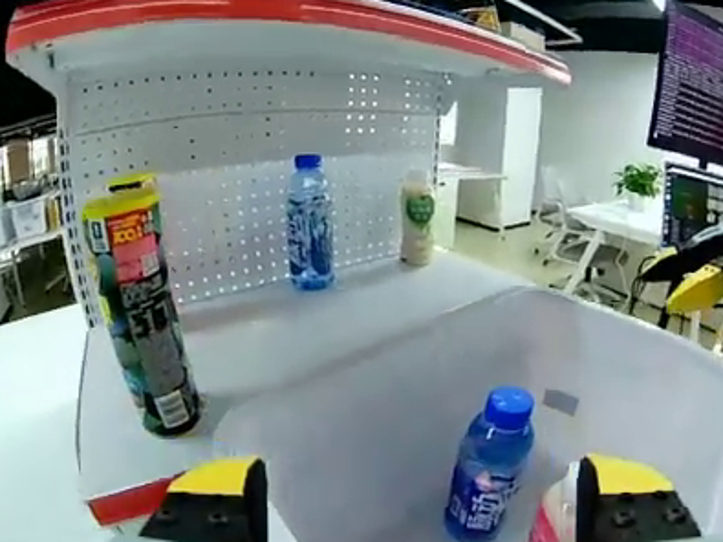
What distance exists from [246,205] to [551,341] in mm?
495

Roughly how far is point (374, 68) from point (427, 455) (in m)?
0.61

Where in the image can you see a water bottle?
[308, 222]

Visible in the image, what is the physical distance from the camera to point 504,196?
4243 millimetres

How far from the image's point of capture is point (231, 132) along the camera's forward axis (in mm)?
550

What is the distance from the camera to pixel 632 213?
6.945ft

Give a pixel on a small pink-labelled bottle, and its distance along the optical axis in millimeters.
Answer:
(548, 526), 241 millimeters

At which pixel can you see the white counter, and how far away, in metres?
[280,346], 0.450 metres

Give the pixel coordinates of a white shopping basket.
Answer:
[665, 383]

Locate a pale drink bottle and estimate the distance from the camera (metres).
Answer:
[418, 220], 0.674 metres

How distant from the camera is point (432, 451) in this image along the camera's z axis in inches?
14.97

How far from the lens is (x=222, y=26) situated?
0.30m

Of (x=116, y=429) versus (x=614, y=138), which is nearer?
(x=116, y=429)

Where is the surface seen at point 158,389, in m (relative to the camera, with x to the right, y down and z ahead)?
(-0.173, 0.095, 0.280)

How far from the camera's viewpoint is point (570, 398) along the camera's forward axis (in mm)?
418

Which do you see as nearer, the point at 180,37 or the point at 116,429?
the point at 116,429

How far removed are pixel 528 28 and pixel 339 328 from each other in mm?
4776

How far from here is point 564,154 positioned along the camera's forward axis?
4.50 m

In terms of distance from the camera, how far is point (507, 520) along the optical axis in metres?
0.36

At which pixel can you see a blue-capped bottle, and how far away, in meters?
[487, 466], 0.287 meters

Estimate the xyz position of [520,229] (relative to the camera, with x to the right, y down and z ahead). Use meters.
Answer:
(1.935, -0.515, 4.419)

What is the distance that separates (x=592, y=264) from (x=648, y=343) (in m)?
2.19
